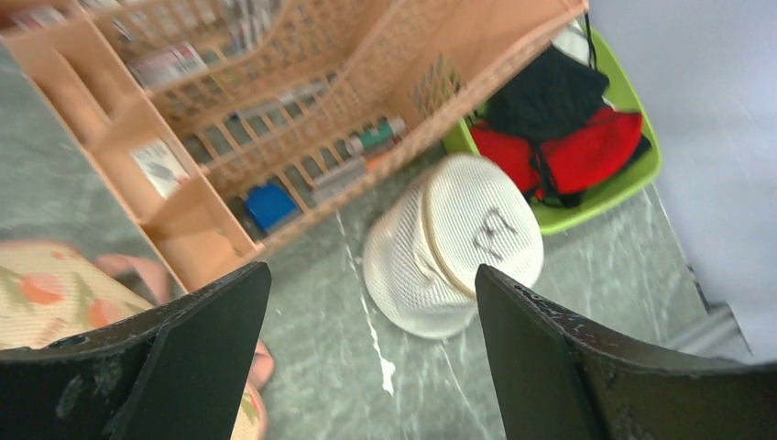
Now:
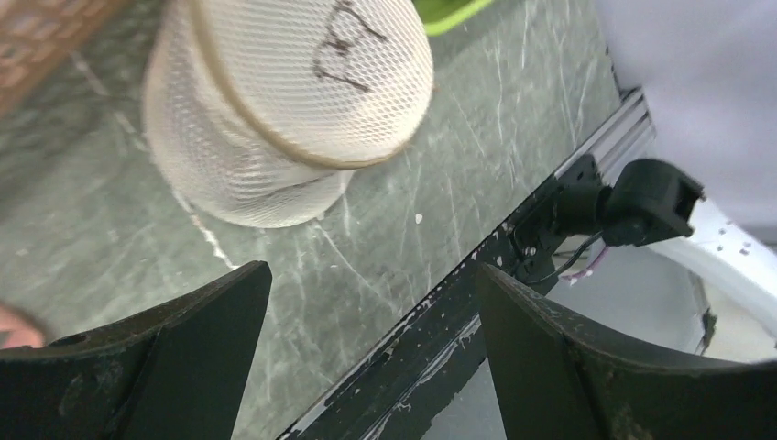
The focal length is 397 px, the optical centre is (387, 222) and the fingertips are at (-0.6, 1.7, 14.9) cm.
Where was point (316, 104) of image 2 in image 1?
[471, 260]
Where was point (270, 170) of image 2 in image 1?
[441, 291]
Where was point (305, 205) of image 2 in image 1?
[444, 325]
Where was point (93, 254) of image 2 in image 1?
[310, 324]
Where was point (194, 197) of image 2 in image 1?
[382, 302]
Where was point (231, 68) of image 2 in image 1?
[436, 233]
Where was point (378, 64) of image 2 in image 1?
[510, 246]
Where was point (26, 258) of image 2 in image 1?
[279, 316]
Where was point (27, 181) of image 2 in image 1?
[295, 272]
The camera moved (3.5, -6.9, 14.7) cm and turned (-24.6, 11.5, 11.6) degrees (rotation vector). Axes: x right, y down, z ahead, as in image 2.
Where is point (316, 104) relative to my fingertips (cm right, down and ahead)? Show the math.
Match in image 1: (471, 260)
Lens distortion: small
Without the rotation = (471, 260) rotated by (24.6, -11.5, -11.6) degrees = (380, 75)
Disparity in x = 380 - 316 = 64 px
Pixels from centre = 380 - 387 = -7 px
Depth = (focal length * move right - pixels from centre * move ahead) / disparity = (397 * 3.5 - (-7) * 14.7) / 64 = (1389.5 - (-102.9)) / 64 = 1492.4 / 64 = 23.3 cm
Right of the camera = (x - centre x) * depth / focal length = (316 - 387) * 23.3 / 397 = -4.2 cm
Down from the camera = (y - centre y) * depth / focal length = (104 - 222) * 23.3 / 397 = -6.9 cm
Offset = (right, down, depth) - fingertips = (-4.2, -6.9, 23.3) - (-0.6, 1.7, 14.9) = (-3.6, -8.6, 8.4) cm
Between the fingers? no
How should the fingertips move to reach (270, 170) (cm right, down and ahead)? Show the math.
Match in image 1: (441, 291)
Lens distortion: small
Without the rotation = (441, 291) rotated by (24.6, -11.5, -11.6) degrees = (356, 114)
Disparity in x = 356 - 270 = 86 px
Pixels from centre = 356 - 387 = -31 px
Depth = (focal length * move right - pixels from centre * move ahead) / disparity = (397 * 3.5 - (-31) * 14.7) / 86 = (1389.5 - (-455.7)) / 86 = 1845.2 / 86 = 21.5 cm
Right of the camera = (x - centre x) * depth / focal length = (270 - 387) * 21.5 / 397 = -6.3 cm
Down from the camera = (y - centre y) * depth / focal length = (170 - 222) * 21.5 / 397 = -2.8 cm
Offset = (right, down, depth) - fingertips = (-6.3, -2.8, 21.5) - (-0.6, 1.7, 14.9) = (-5.7, -4.5, 6.6) cm
Between the fingers? no
